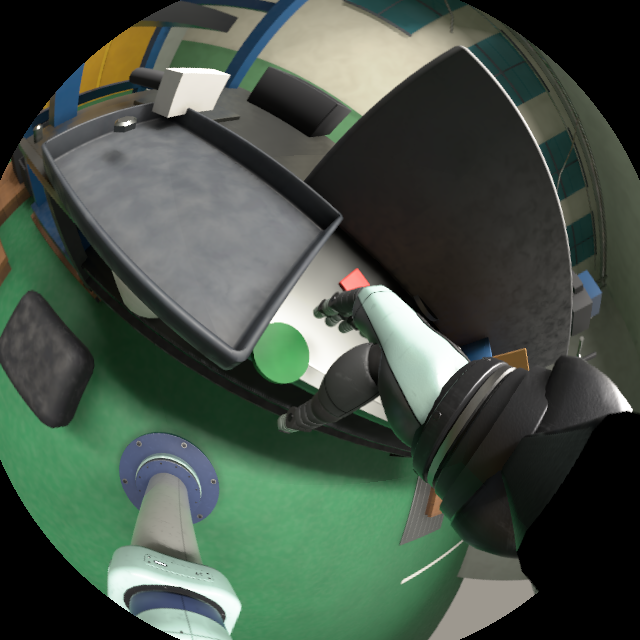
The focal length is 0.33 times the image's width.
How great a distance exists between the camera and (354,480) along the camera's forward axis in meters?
1.133

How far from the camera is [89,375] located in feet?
1.135

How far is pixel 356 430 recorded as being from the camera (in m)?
0.915

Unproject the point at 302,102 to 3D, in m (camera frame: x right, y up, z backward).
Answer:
(-0.062, 0.774, -0.459)

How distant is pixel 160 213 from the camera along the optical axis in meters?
0.184

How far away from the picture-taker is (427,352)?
74 mm

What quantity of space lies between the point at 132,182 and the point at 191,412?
3.086 ft

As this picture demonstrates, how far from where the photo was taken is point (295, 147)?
473 millimetres

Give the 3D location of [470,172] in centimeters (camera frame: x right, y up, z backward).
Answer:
(25.4, 24.9, -22.8)

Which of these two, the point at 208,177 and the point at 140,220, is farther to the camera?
the point at 208,177

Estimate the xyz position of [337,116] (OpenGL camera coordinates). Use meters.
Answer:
(0.071, 0.830, -0.570)

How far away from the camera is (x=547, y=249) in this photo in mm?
242

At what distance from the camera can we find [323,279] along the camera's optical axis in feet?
1.063

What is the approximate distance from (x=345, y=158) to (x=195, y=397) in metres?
1.048

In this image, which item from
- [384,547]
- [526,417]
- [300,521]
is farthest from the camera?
[384,547]

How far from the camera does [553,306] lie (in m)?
0.320

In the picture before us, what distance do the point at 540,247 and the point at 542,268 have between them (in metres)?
0.062

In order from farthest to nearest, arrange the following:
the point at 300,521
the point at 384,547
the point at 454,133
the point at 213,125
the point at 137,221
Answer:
the point at 384,547
the point at 300,521
the point at 213,125
the point at 454,133
the point at 137,221

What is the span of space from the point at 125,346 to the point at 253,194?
0.948 meters

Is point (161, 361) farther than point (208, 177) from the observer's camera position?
Yes

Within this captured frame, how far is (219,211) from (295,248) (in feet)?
0.411

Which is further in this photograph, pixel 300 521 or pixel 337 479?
pixel 337 479

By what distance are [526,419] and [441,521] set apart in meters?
3.244
